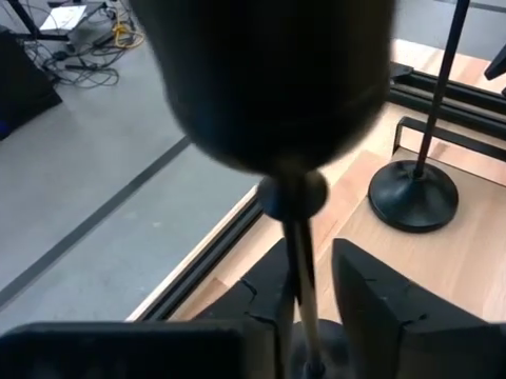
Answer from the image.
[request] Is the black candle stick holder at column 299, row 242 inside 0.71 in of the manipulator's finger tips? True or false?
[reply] False
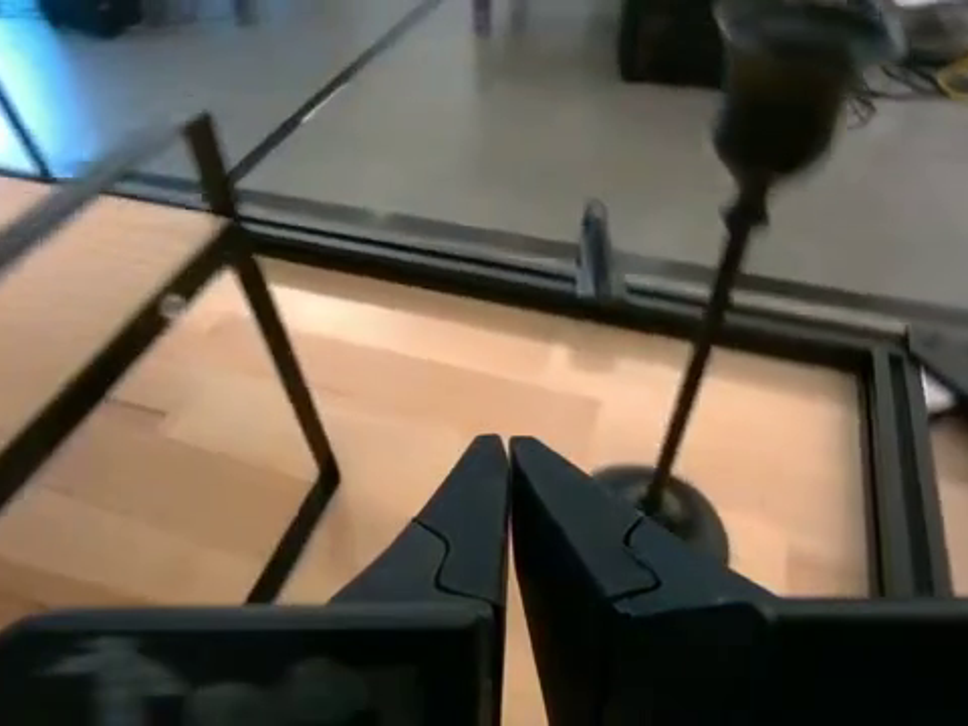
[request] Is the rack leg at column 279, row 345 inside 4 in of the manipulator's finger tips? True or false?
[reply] False
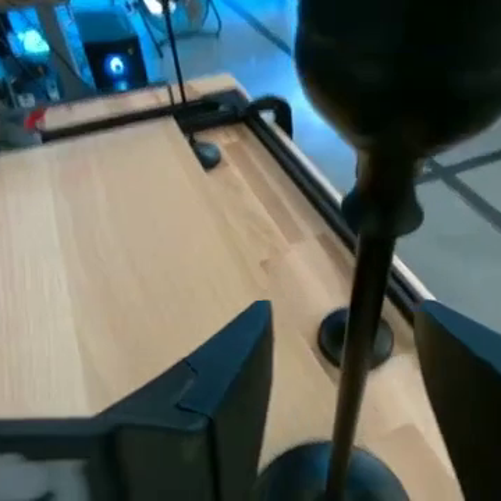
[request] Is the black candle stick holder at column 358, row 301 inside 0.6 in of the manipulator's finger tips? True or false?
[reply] False
